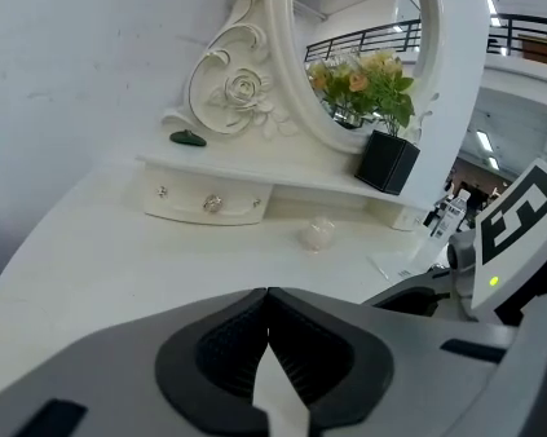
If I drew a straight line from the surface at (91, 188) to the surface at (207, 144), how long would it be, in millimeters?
199 mm
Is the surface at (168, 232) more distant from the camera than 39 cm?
No
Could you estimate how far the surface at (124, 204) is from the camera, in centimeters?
23.0 cm
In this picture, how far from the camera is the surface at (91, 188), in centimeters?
22.7 cm
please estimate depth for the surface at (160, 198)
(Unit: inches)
8.7 in
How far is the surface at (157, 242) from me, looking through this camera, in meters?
0.203 m
